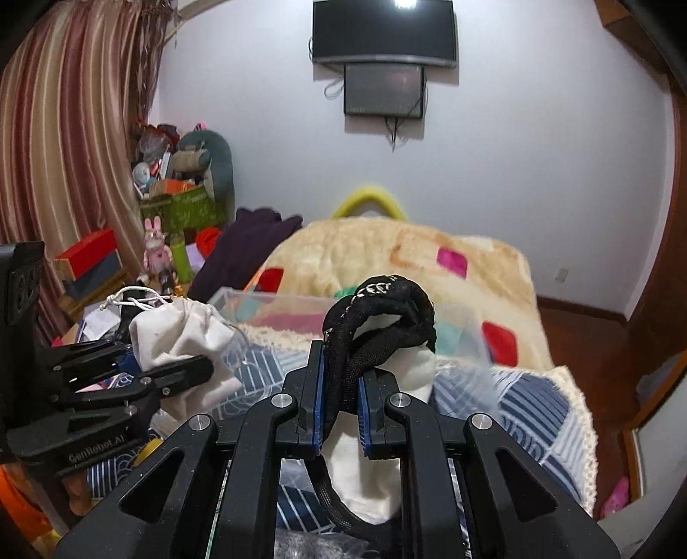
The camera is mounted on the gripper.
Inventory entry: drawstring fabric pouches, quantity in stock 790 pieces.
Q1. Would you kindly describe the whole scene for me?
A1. This is an indoor room with a bed, patterned covers and a pale wall with dark screens mounted on it. Black gripper arms in the foreground are holding fabric items over a clear plastic container. Assorted belongings, including a pink rabbit figure, are piled up on the left.

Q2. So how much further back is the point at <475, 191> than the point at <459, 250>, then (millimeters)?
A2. Close to 561 millimetres.

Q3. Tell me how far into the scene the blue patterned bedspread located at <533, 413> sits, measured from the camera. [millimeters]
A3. Somewhere near 164 millimetres.

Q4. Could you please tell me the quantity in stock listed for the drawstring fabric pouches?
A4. The listed quantity in stock is 790 pieces.

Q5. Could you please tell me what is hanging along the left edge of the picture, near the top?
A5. A striped curtain.

